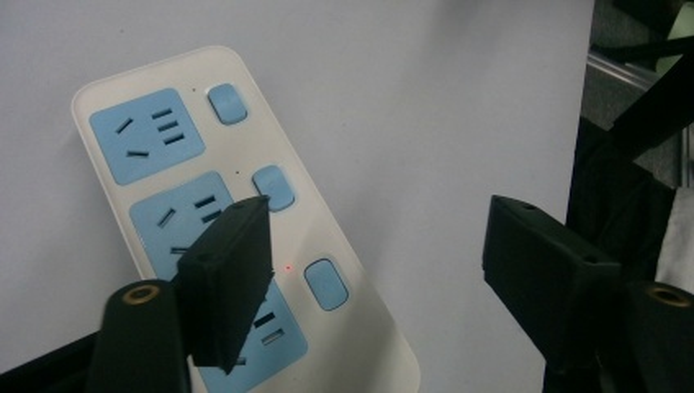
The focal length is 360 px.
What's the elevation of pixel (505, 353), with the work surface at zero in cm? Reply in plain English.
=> It's 0.0 centimetres up.
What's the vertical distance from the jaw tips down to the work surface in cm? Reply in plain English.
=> I'd estimate 5.7 centimetres.
